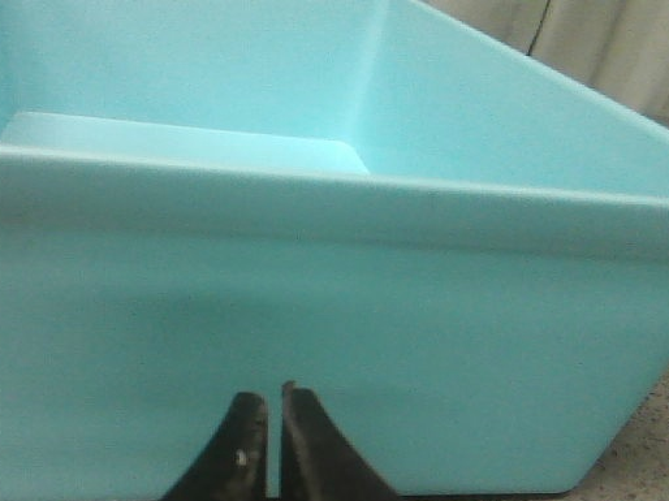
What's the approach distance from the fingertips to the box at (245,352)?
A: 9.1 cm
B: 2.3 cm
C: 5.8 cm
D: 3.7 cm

D: 3.7 cm

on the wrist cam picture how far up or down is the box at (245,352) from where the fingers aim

0.5 cm up

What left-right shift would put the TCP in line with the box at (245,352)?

0.6 cm to the left

